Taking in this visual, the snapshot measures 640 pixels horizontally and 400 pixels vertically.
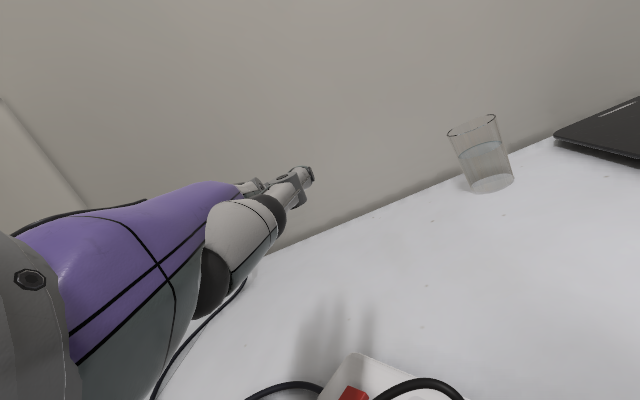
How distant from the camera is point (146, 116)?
61.2cm

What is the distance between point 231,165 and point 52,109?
0.424 meters

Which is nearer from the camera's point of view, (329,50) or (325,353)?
(325,353)

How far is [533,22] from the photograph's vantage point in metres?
0.459

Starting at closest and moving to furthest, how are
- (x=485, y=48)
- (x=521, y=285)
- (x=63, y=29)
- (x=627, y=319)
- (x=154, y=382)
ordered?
(x=154, y=382)
(x=627, y=319)
(x=521, y=285)
(x=485, y=48)
(x=63, y=29)

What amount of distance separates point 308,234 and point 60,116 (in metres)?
0.616

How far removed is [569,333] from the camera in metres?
0.205

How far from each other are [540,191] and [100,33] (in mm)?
810

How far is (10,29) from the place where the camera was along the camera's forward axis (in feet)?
1.933

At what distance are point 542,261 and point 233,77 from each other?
1.838ft

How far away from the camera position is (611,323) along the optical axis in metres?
0.197

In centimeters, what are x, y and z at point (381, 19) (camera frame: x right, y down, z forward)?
(10.5, -30.8, 48.8)

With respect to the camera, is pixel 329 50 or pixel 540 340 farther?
pixel 329 50

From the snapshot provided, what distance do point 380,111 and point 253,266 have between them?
496 mm

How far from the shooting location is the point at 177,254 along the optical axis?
7.1cm

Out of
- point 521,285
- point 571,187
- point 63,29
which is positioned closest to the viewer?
point 521,285

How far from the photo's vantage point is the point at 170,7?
1.739 ft

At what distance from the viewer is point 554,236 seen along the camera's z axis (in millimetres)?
291

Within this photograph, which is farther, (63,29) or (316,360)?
(63,29)

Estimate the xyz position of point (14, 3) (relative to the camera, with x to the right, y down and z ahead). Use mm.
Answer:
(-608, -391, 570)

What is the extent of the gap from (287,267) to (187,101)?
394mm

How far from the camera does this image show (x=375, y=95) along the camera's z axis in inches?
20.91

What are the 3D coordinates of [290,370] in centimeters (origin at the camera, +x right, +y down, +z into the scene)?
(-3.1, 18.2, 30.6)
